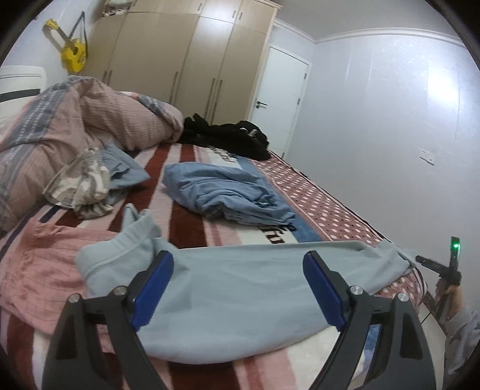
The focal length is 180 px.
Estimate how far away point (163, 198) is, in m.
0.456
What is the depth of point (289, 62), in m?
2.201
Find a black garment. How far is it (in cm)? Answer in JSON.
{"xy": [242, 138], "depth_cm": 101.2}
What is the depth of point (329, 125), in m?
2.108
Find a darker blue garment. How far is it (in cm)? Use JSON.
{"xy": [212, 191], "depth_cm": 42.5}
